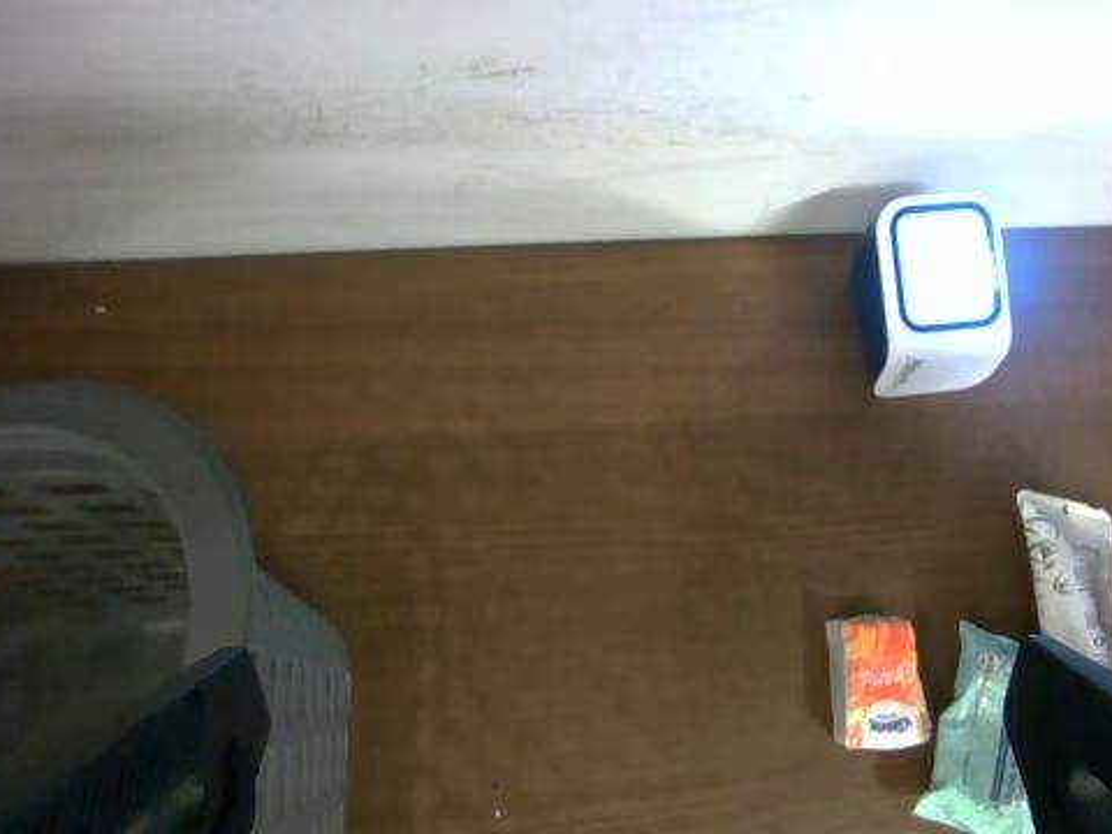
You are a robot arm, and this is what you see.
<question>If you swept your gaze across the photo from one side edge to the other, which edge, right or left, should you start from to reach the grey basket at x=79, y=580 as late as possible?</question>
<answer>Right.</answer>
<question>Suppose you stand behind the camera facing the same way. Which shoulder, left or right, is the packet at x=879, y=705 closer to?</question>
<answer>Right.</answer>
